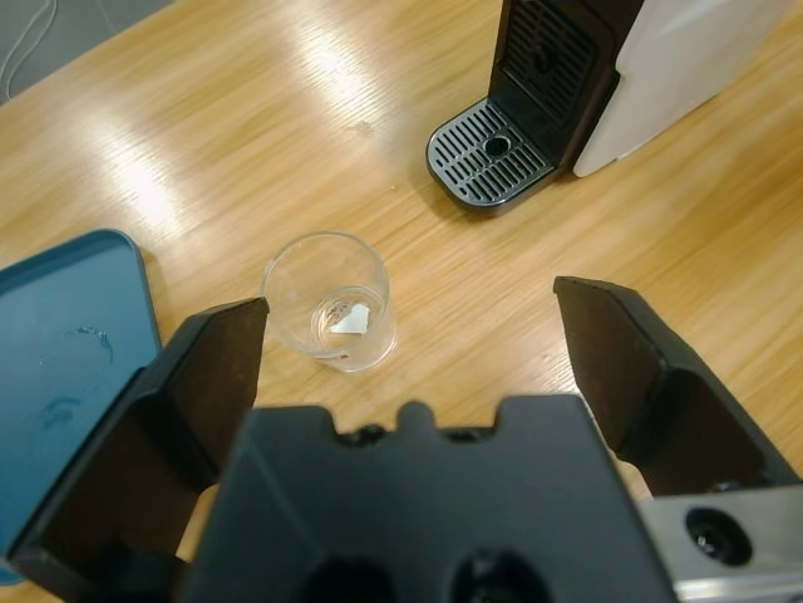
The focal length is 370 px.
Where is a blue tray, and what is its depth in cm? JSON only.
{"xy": [79, 332], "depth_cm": 28.9}
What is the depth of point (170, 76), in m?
0.356
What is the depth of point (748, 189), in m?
0.294
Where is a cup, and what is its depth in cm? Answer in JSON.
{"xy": [328, 283], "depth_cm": 28.8}
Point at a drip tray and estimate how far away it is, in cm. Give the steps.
Location: (481, 156)
Edges: (451, 195), (520, 129)
Size in pixels = sqrt((520 - 451)^2 + (195 - 129)^2) = 95 px
Actual size: about 7.5 cm
Depth = focal length * actual size / size in pixels = 370 * 7.5 / 95 = 29.2 cm
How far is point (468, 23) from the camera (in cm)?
35.4
